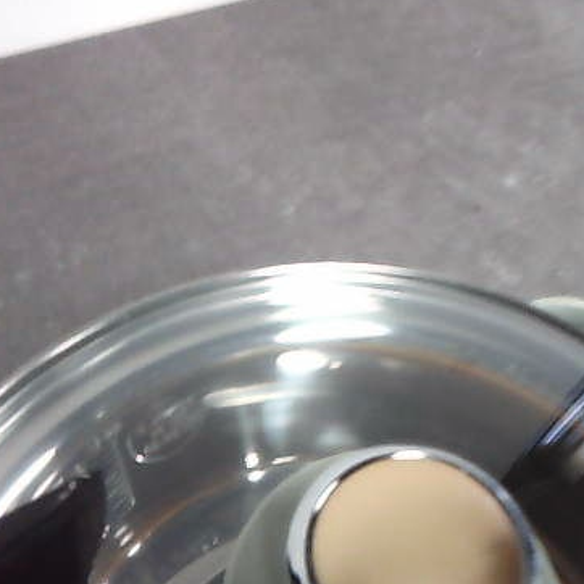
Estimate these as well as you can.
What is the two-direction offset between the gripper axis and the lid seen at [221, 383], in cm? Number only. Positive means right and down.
[-4, 2]

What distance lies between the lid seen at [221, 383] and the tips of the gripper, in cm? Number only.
11

